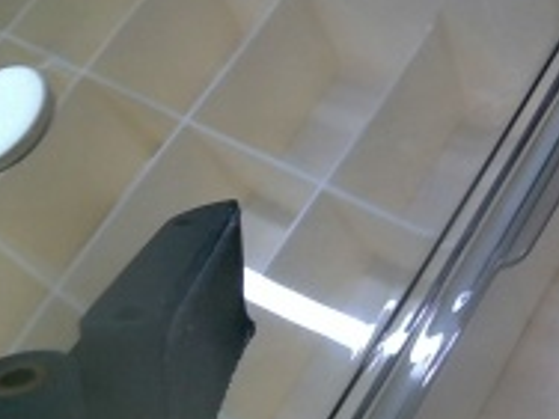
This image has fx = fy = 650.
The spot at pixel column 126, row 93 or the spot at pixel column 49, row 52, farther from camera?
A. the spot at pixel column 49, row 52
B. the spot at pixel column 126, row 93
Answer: A
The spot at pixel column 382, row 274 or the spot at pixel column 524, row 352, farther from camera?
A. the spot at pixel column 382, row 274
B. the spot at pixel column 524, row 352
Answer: A
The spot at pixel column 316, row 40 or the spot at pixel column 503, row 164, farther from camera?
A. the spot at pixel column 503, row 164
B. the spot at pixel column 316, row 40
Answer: B
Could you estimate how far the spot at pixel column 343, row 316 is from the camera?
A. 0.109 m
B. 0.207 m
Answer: B
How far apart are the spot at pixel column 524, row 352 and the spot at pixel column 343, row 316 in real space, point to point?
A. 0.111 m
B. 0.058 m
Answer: B
